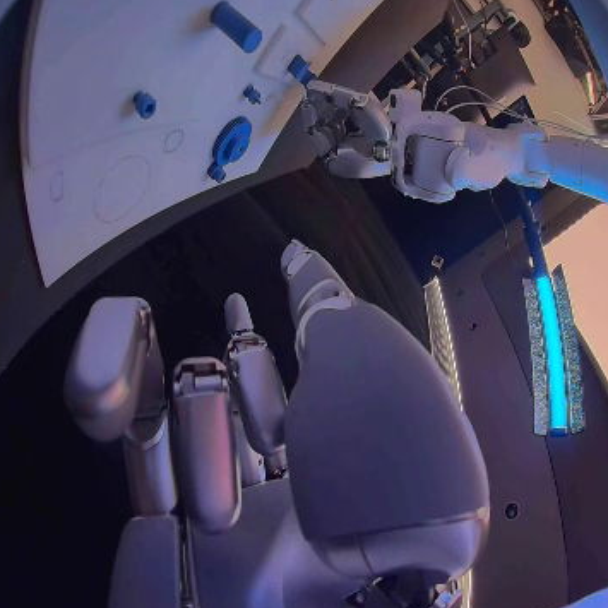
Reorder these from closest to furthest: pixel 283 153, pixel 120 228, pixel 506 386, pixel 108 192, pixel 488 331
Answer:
1. pixel 108 192
2. pixel 120 228
3. pixel 283 153
4. pixel 506 386
5. pixel 488 331

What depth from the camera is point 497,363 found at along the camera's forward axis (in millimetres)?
1438

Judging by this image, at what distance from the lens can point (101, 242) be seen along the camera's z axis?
18.8cm

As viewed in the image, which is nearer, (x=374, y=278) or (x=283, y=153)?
(x=283, y=153)

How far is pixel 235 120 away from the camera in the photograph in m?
0.258

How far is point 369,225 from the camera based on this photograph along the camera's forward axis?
7.042ft

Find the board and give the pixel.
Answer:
(122, 71)

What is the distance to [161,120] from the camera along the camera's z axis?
16.2 centimetres

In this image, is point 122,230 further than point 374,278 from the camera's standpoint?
No

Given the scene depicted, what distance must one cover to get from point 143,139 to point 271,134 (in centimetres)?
26.8

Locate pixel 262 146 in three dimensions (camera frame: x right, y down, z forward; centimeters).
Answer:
(-7.4, -23.3, 39.1)

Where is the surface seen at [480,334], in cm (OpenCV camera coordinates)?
(160.4, 17.6, 174.7)

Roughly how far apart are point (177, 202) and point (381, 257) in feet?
6.274

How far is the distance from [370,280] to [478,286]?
5.003ft

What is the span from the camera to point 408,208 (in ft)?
9.139

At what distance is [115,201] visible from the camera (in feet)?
0.571

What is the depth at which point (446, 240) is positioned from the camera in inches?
106.04

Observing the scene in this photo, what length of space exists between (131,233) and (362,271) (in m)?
1.373
